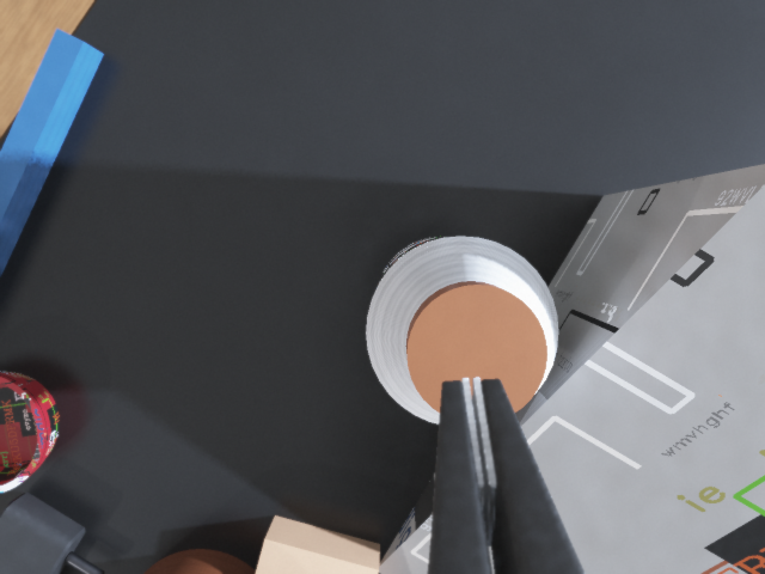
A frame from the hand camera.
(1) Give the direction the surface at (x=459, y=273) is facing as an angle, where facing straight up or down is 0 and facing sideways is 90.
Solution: 63°
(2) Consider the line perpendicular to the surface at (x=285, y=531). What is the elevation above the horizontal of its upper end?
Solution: 0°
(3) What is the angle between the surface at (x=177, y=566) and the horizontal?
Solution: 89°
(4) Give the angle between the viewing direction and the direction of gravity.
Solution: 4°
